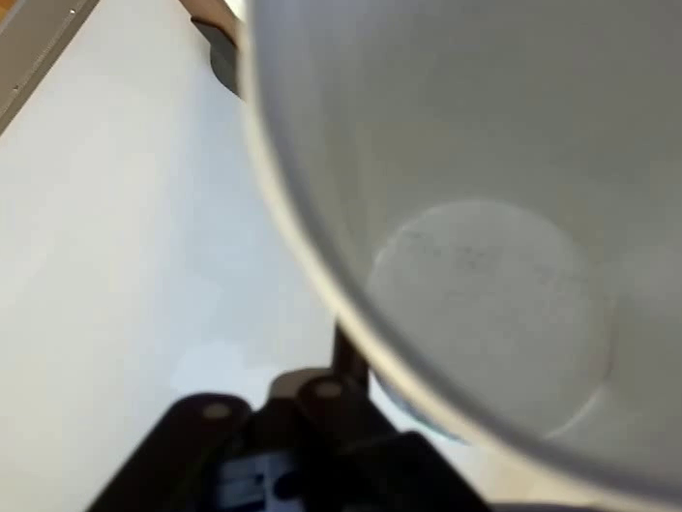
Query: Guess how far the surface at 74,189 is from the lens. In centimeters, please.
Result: About 168.6 centimeters.
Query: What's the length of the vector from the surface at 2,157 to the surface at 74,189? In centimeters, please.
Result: About 18.2 centimeters.
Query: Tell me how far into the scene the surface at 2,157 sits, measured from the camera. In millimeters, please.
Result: About 1689 millimeters.
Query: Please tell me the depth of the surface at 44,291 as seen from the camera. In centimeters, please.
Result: About 164.6 centimeters.
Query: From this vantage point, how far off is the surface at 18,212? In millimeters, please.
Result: About 1670 millimeters.
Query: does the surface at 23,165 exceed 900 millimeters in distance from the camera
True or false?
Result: True.
